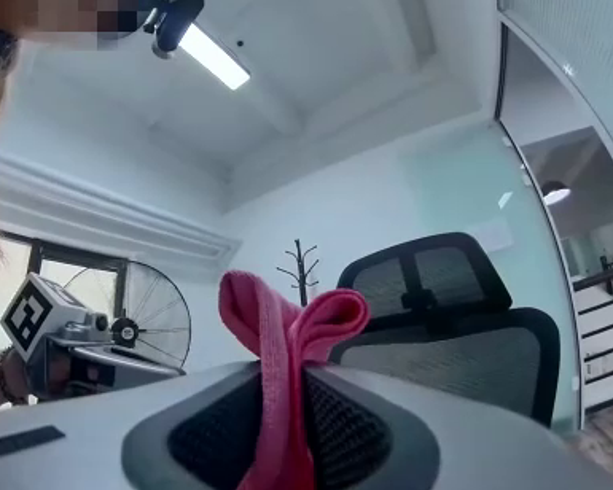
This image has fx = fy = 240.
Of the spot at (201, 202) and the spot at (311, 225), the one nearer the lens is the spot at (311, 225).
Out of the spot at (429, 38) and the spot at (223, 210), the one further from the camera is the spot at (223, 210).
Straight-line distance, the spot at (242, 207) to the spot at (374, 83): 2.15 m.
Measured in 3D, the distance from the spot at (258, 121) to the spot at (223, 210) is 1.26 m.
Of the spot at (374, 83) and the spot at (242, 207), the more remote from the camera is the spot at (242, 207).
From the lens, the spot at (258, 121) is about 2.70 m away.
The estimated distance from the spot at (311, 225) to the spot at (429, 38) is 2.33 m.
